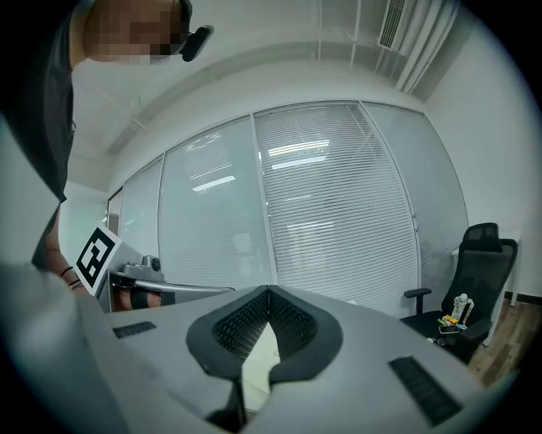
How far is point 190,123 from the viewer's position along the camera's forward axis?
1066mm

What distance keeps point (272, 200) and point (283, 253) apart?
347mm

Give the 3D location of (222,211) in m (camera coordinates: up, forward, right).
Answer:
(0.051, 0.861, -0.350)

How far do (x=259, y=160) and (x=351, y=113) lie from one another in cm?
94.1

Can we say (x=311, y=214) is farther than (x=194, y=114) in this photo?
No

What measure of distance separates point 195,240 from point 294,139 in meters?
1.056

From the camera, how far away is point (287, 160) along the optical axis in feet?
2.785

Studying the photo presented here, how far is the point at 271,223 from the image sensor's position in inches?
31.87

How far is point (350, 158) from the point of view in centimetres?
78.6

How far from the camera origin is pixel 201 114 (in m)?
1.056

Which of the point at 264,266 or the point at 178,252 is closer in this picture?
the point at 264,266

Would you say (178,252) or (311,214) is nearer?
(311,214)

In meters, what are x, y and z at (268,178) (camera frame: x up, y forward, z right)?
(0.275, 0.851, -0.030)

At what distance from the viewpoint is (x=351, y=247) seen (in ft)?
2.345

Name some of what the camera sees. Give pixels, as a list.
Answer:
- folder [260,357]

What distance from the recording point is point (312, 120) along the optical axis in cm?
86.9

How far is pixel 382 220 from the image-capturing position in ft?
2.298

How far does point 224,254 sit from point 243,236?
0.598ft
